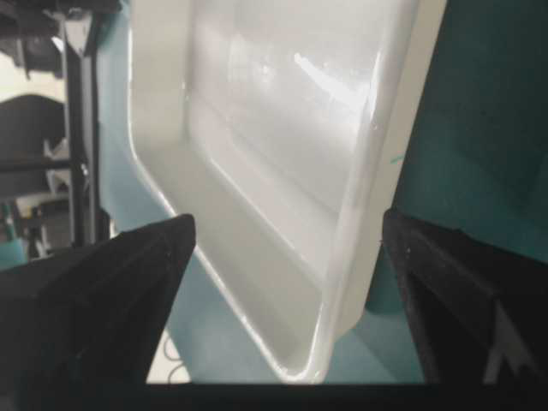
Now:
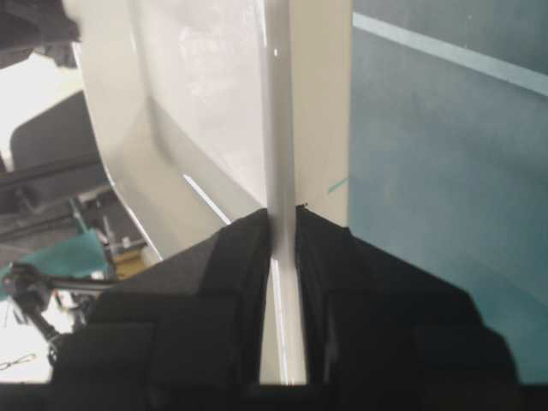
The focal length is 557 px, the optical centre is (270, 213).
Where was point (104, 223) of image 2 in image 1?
[41, 233]
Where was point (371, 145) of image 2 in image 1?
hidden
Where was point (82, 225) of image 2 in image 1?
[13, 232]
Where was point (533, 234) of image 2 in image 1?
hidden
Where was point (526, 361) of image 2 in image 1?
out of view
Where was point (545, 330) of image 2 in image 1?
out of view
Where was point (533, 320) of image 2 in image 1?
out of view
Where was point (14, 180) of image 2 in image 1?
out of view
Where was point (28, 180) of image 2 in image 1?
out of view
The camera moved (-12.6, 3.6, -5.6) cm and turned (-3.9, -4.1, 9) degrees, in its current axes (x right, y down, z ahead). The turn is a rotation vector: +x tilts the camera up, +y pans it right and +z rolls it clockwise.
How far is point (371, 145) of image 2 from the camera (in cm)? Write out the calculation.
Match in image 1: hidden, so can't triangulate
Depth by eye ~ 51.1 cm
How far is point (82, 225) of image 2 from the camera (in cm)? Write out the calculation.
Match in image 1: (13, 232)
Lens distortion: small
Without the rotation = (13, 232) rotated by (3.9, 4.1, -9) degrees = (63, 230)
Parallax in x = 63 - 82 = -19 px
Pixels from centre = 63 - 270 = -207 px
Depth = (focal length * move right - pixels from centre * move ahead) / parallax = (557 * (-12.6) - (-207) * (-5.6)) / (-19) = (-7018.2 - 1159.2) / (-19) = -8177.4 / (-19) = 430.4 cm
